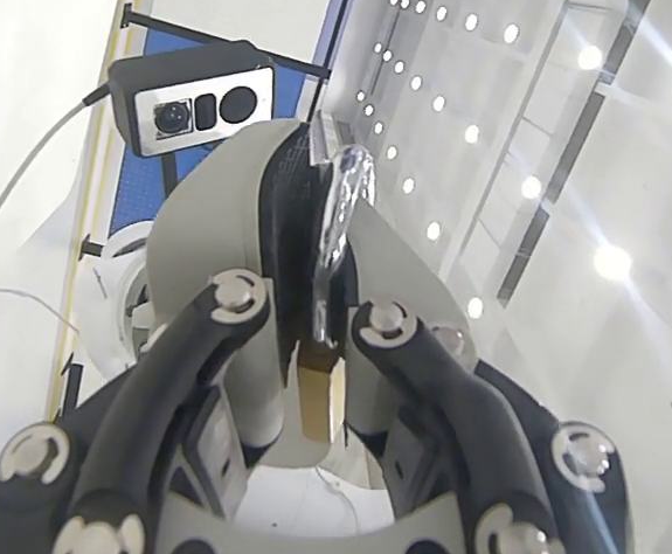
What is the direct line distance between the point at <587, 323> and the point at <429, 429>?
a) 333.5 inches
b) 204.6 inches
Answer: b) 204.6 inches
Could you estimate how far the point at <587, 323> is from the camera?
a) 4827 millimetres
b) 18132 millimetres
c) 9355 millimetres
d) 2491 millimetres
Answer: a) 4827 millimetres
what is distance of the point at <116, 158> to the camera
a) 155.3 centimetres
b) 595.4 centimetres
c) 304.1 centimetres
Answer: c) 304.1 centimetres
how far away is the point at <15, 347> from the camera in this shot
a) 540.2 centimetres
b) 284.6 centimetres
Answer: b) 284.6 centimetres
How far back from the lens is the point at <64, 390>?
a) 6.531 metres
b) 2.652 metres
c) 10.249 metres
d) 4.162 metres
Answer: d) 4.162 metres
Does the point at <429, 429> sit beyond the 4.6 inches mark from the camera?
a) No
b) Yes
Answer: a) No
